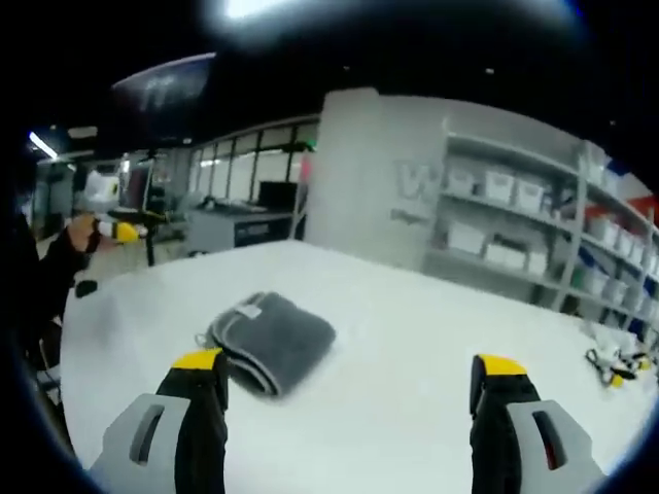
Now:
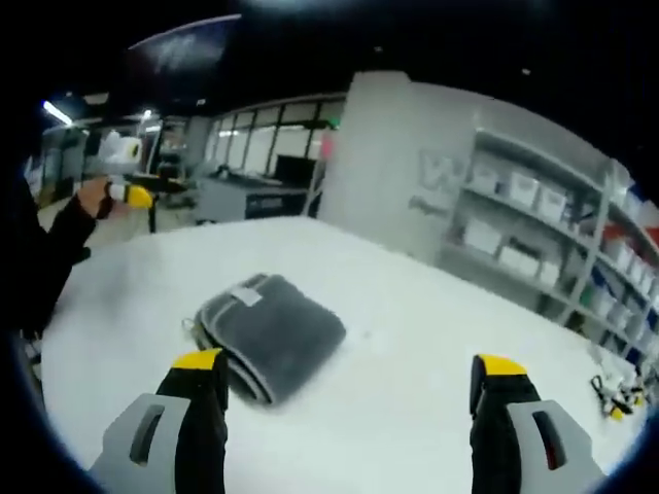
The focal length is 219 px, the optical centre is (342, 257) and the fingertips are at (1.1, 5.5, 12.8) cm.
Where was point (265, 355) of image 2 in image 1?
[270, 355]
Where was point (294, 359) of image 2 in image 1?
[295, 358]
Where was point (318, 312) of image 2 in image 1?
[312, 320]
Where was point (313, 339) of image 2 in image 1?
[309, 341]
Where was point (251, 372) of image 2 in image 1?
[260, 368]
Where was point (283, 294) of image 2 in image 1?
[280, 307]
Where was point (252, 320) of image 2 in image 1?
[256, 329]
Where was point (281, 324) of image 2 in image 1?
[281, 331]
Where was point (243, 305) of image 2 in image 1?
[247, 318]
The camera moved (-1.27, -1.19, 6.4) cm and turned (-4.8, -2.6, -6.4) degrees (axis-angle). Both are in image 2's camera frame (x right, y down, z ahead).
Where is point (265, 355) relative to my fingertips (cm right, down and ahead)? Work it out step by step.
Match in image 1: (270, 355)
Lens distortion: noticeable, but triangulation still works here
With the camera's turn undone = (270, 355) rotated by (4.8, 2.6, 6.4) degrees = (274, 325)
Shift in y = 325 − 355 = -30 px
Pixels from centre = 325 − 257 = 68 px
Depth = (focal length × move down − pixels from centre × move ahead) / shift = (219 × (-1.19) − 68 × 6.4) / (-30) = (-260.61 − 435.2) / (-30) = -695.81 / (-30) = 23.2 cm
Right of the camera ≈ -9.3 cm
Down from the camera ≈ 11.7 cm
Offset = (right, down, depth) − fingertips = (-9.3, 11.7, 23.2) − (1.1, 5.5, 12.8) = (-10.4, 6.2, 10.4) cm
Is that point where the fingertips would close? no
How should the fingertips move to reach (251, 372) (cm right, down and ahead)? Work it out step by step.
Match in image 1: (260, 368)
Lens distortion: noticeable, but triangulation still works here
With the camera's turn undone = (260, 368) rotated by (4.8, 2.6, 6.4) degrees = (264, 336)
Shift in y = 336 − 372 = -36 px
Pixels from centre = 336 − 257 = 79 px
Depth = (focal length × move down − pixels from centre × move ahead) / shift = (219 × (-1.19) − 79 × 6.4) / (-36) = (-260.61 − 505.6) / (-36) = -766.21 / (-36) = 21.3 cm
Right of the camera ≈ -10.5 cm
Down from the camera ≈ 13.2 cm
Offset = (right, down, depth) − fingertips = (-10.5, 13.2, 21.3) − (1.1, 5.5, 12.8) = (-11.6, 7.7, 8.5) cm
Is that point where the fingertips would close? no
